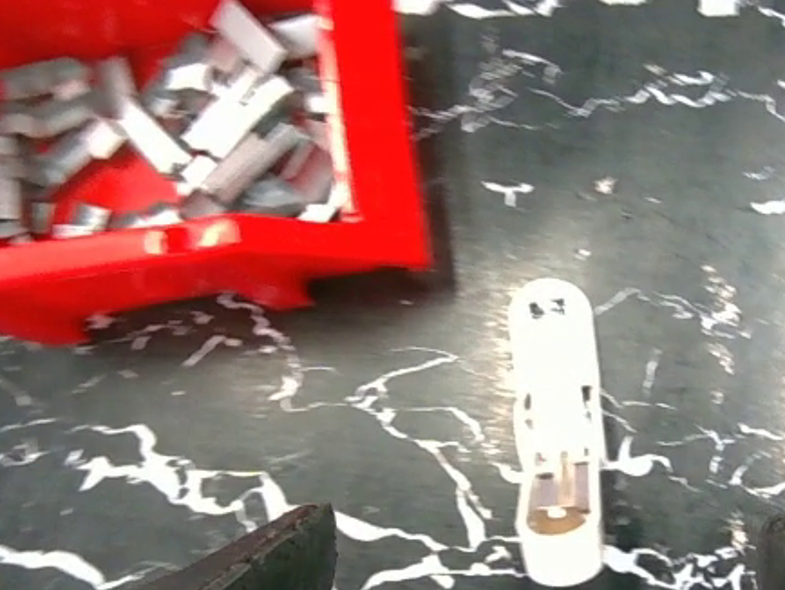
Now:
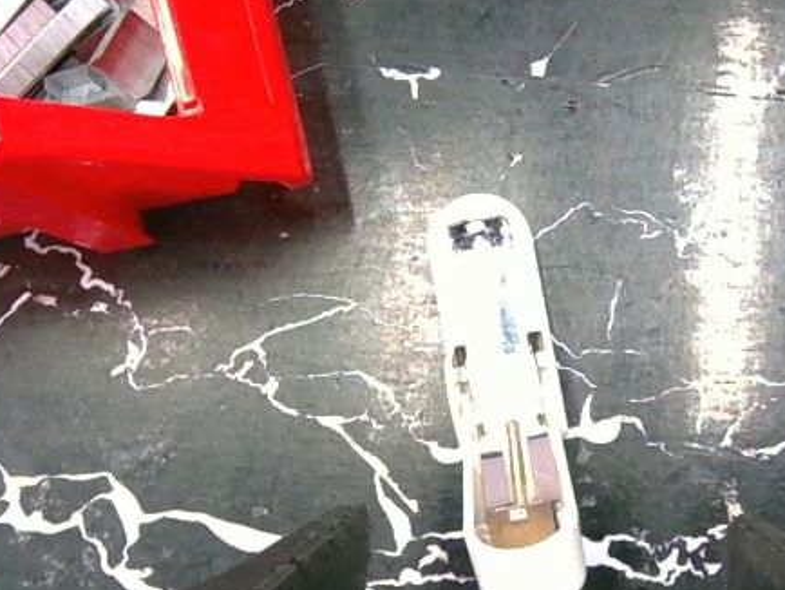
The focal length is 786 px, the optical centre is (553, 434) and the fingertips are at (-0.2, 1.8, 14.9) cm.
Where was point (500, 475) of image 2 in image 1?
[550, 490]
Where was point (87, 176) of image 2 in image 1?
[278, 260]
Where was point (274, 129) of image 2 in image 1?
[409, 230]
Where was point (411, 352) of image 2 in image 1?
[492, 395]
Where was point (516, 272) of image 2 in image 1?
[576, 339]
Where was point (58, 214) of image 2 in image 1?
[252, 283]
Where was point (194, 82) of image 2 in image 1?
[358, 199]
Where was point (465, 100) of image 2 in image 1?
[548, 208]
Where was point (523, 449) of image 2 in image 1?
[569, 472]
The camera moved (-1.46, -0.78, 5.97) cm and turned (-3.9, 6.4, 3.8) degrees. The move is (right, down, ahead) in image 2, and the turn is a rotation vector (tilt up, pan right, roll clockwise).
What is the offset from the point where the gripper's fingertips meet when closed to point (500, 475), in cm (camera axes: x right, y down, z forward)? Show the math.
In image 1: (550, 490)
Lens distortion: small
With the camera's turn undone = (550, 490) rotated by (3.9, -6.4, -3.8) degrees = (464, 440)
Parallax in x = 464 - 500 = -36 px
Pixels from centre = 464 - 553 = -89 px
Depth = (focal length * move right - pixels from centre * move ahead) / parallax = (786 * (-1.46) - (-89) * 5.97) / (-36) = (-1147.56 - (-531.33)) / (-36) = -616.23 / (-36) = 17.1 cm
Right of the camera = (x - centre x) * depth / focal length = (500 - 553) * 17.1 / 786 = -1.2 cm
Down from the camera = (y - centre y) * depth / focal length = (475 - 434) * 17.1 / 786 = 0.9 cm
From the fingertips = (right, down, depth) - fingertips = (-1.2, 0.9, 17.1) - (-0.2, 1.8, 14.9) = (-1.0, -0.9, 2.2) cm
Between the fingers? no
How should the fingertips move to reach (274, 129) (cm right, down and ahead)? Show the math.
In image 1: (409, 230)
Lens distortion: small
With the camera's turn undone = (409, 230) rotated by (3.9, -6.4, -3.8) degrees = (296, 179)
Parallax in y = 179 - 129 = 50 px
Pixels from centre = 179 - 434 = -255 px
Depth = (focal length * move down - pixels from centre * move ahead) / parallax = (786 * (-0.78) - (-255) * 5.97) / 50 = (-613.08 - (-1522.35)) / 50 = 909.27 / 50 = 18.2 cm
Right of the camera = (x - centre x) * depth / focal length = (274 - 553) * 18.2 / 786 = -6.5 cm
Down from the camera = (y - centre y) * depth / focal length = (129 - 434) * 18.2 / 786 = -7.1 cm
From the fingertips = (right, down, depth) - fingertips = (-6.5, -7.1, 18.2) - (-0.2, 1.8, 14.9) = (-6.3, -8.9, 3.3) cm
Between the fingers? no
